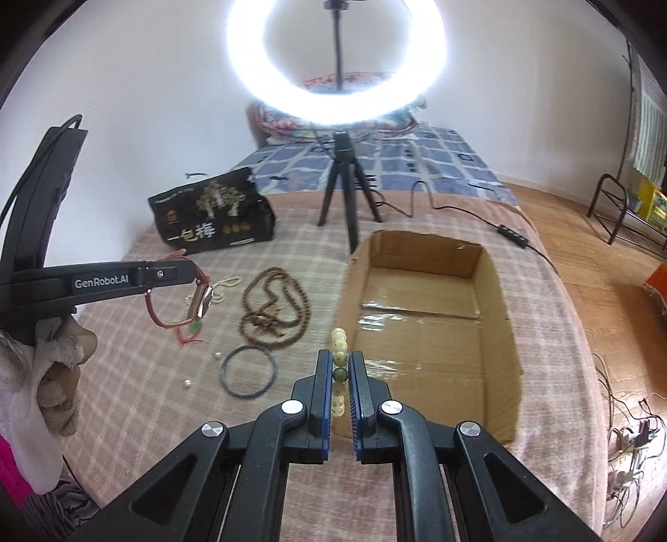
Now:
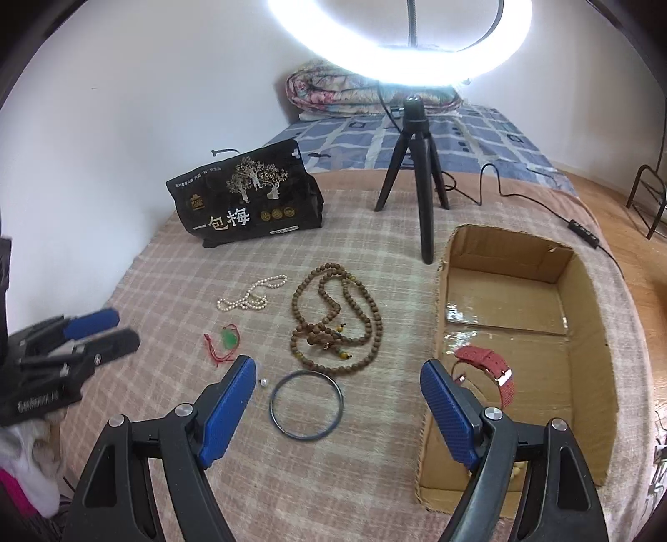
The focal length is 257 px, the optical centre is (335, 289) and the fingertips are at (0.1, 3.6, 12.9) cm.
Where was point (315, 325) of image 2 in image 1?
[259, 312]
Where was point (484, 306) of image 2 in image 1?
[397, 295]
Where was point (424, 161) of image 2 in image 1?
[348, 182]
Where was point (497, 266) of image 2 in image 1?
[413, 264]
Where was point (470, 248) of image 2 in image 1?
[386, 250]
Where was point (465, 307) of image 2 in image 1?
[379, 295]
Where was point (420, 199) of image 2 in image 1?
[347, 213]
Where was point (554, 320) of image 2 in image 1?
[466, 306]
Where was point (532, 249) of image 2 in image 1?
[443, 248]
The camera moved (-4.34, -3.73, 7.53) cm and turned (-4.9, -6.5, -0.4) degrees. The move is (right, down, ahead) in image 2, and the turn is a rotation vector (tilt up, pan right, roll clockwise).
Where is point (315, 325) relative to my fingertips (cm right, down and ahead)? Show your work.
Match in image 1: (259, 312)
Lens distortion: small
Without the rotation = (259, 312) rotated by (4.9, 6.5, 0.4) degrees = (290, 289)
Disparity in y = 289 - 325 = -36 px
Pixels from centre = 289 - 289 = 0 px
Depth = (focal length · move down - pixels from centre · move ahead) / disparity = (257 · (-3.73) - 0 · 7.53) / (-36) = (-958.61 - 0) / (-36) = -958.61 / (-36) = 26.6 cm
Right of the camera = (x - centre x) · depth / focal length = (315 - 335) · 26.6 / 257 = -2.1 cm
Down from the camera = (y - centre y) · depth / focal length = (325 - 289) · 26.6 / 257 = 3.7 cm
From the fingertips = (right, down, depth) - fingertips = (-2.1, 3.7, 26.6) - (0.1, 3.6, 12.9) = (-2.2, 0.1, 13.7) cm
If I closed now, would that point be between the fingertips? no
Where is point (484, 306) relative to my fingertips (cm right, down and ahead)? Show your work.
Match in image 1: (397, 295)
Lens distortion: too large to triangulate
Depth by eye ≈ 24.5 cm
Right of the camera ≈ 16.2 cm
Down from the camera ≈ 1.8 cm
From the fingertips = (right, down, depth) - fingertips = (16.2, 1.8, 24.5) - (0.1, 3.6, 12.9) = (16.1, -1.8, 11.6) cm
If I closed now, would that point be between the fingertips? no
